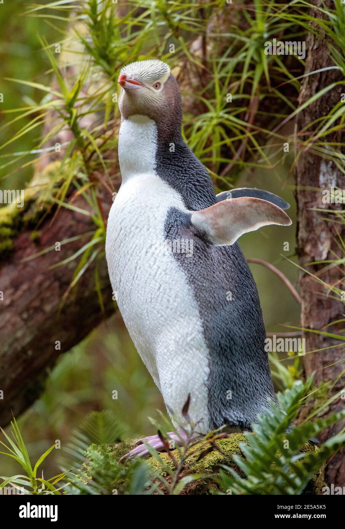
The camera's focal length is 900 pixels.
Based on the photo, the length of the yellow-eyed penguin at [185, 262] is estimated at 0.60 m.
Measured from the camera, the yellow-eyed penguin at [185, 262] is 1.45 m away.
